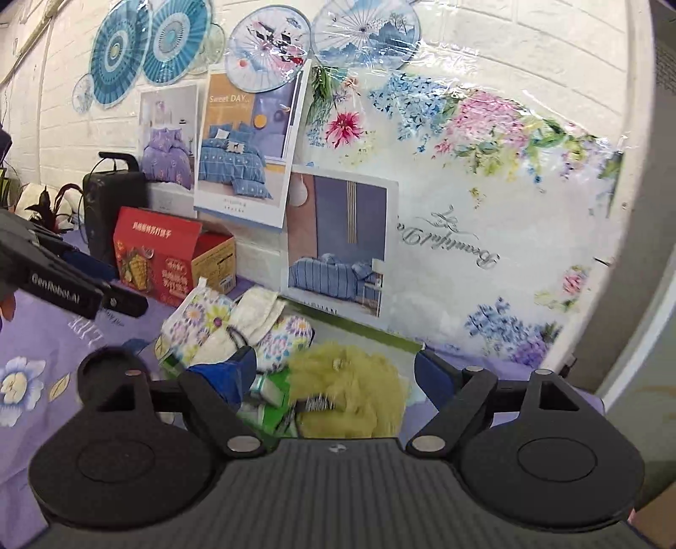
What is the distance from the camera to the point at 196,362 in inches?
13.17

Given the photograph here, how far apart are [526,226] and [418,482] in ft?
1.369

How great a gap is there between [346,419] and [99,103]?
0.905m

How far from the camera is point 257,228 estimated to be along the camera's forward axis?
54.2cm

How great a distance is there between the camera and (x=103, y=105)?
0.548 metres

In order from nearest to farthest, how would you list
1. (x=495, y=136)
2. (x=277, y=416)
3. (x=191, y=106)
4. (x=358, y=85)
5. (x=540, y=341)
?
1. (x=277, y=416)
2. (x=495, y=136)
3. (x=358, y=85)
4. (x=540, y=341)
5. (x=191, y=106)

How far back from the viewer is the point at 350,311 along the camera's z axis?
0.532 m

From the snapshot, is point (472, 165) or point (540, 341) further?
point (540, 341)

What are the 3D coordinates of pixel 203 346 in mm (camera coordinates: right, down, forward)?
(-164, 87, 354)

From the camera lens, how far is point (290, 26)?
375 mm

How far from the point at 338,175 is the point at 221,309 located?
0.796 ft

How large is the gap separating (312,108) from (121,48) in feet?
1.882

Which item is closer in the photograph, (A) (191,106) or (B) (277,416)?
(B) (277,416)

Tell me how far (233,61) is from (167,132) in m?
0.207

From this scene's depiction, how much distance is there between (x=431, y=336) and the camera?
48.7cm

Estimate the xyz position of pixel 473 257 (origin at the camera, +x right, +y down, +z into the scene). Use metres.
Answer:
(0.191, -0.025, 0.418)

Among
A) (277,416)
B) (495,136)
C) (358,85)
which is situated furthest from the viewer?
(358,85)

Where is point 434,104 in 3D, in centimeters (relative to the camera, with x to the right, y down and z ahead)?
(12.6, -22.4, 35.7)

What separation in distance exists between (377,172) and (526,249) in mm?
236

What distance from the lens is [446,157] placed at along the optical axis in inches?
14.87

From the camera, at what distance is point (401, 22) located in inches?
13.00

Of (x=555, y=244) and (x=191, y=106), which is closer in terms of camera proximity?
(x=555, y=244)

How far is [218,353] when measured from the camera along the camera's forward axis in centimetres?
34.7
